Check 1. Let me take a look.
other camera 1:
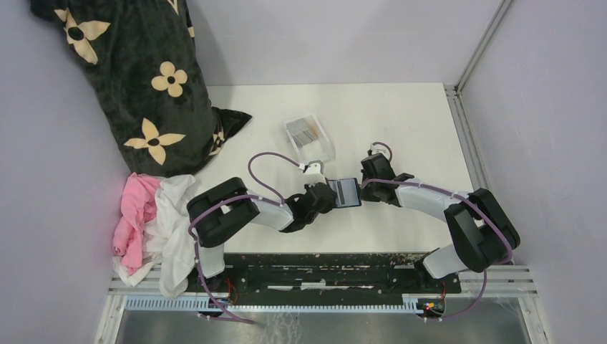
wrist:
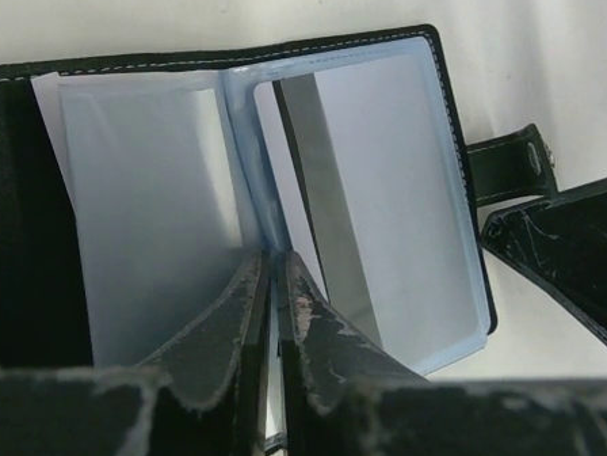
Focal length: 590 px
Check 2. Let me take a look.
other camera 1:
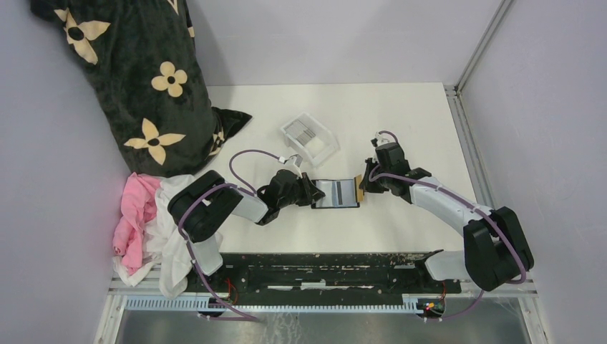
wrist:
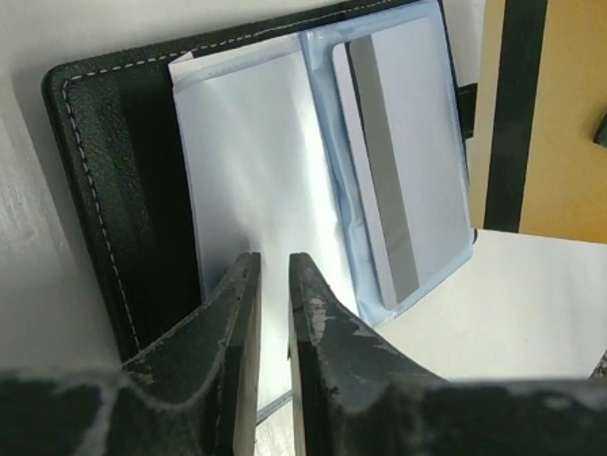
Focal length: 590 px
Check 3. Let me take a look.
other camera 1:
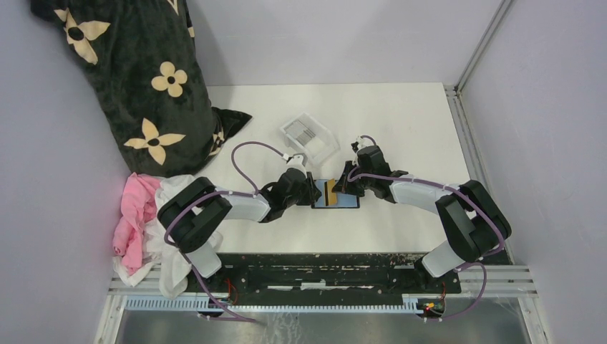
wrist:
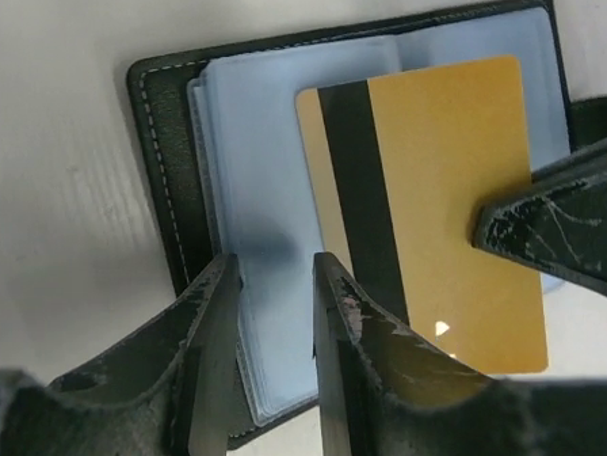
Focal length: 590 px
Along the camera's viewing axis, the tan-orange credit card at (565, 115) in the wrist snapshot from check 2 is 19.6 centimetres out.
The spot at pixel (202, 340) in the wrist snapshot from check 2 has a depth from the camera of 8.9 centimetres.
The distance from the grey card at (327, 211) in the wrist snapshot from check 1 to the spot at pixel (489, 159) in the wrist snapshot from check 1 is 7.5 centimetres.
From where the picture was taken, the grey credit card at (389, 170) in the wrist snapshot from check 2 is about 18.5 centimetres away.
